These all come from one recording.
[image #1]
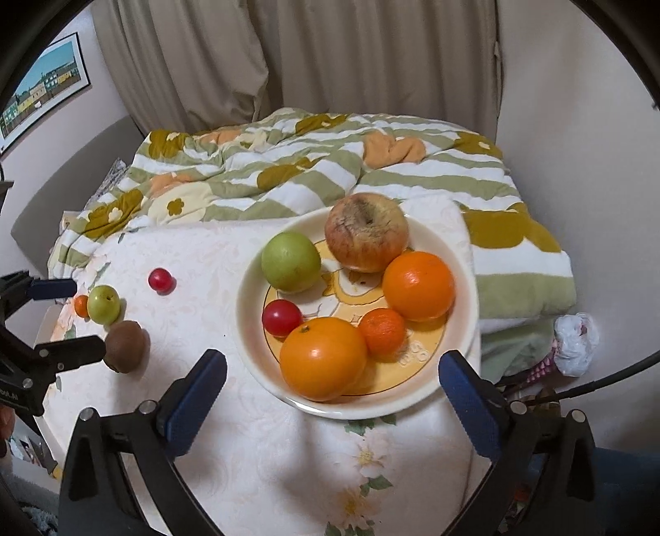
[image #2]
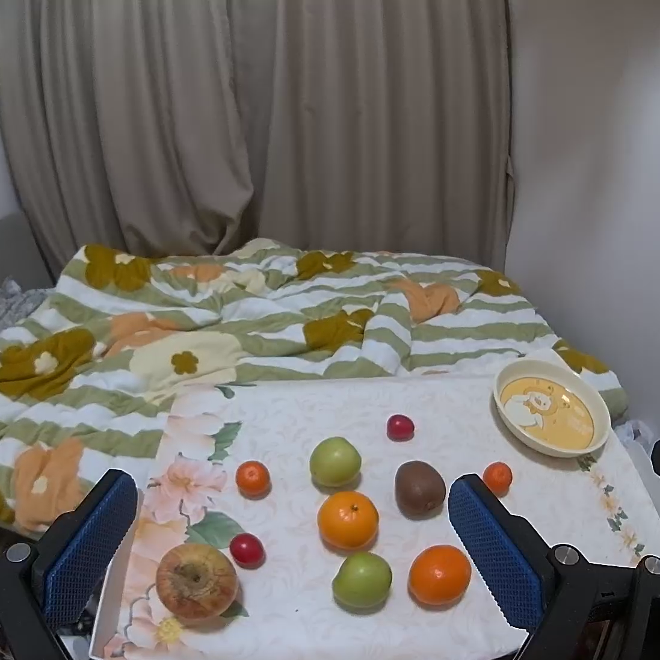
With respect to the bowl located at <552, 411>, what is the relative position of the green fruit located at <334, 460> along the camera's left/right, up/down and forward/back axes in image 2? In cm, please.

left: 34.0, then down: 3.2, then back: 7.5

